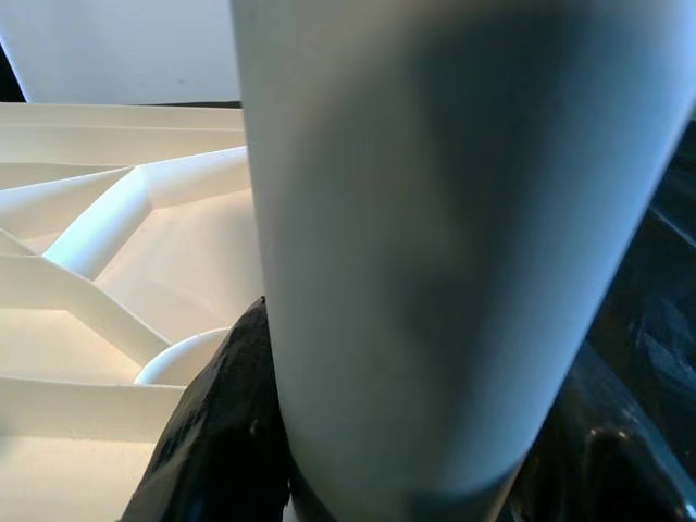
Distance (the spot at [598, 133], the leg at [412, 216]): 2.3cm
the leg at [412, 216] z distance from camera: 5.2cm
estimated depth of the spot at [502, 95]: 4.5cm
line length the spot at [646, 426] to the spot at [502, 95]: 4.8cm
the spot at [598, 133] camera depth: 4.9cm
